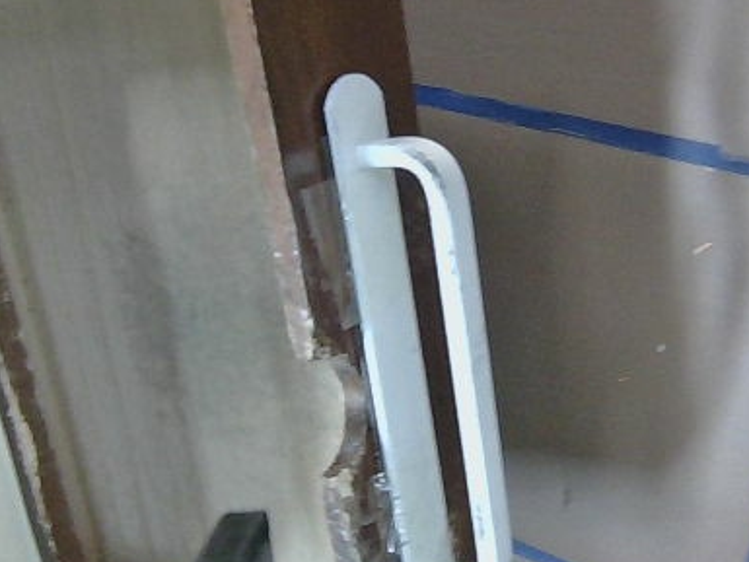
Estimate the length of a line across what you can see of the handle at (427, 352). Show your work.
Real size ≈ 3.9 cm
Edge pixels: (365, 362), (484, 343)
Apparent size = sqrt((484 - 365)^2 + (362 - 343)^2) = 121 px
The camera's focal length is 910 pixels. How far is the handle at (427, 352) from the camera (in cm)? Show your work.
Depth = focal length * real size / apparent size = 910 * 3.9 / 121 = 29.3 cm
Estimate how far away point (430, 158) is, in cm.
27.4
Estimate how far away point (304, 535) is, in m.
0.388
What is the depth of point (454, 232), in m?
0.278
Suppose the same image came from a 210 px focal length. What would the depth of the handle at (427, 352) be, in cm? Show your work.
Depth = focal length * real size / apparent size = 210 * 3.9 / 121 = 6.8 cm
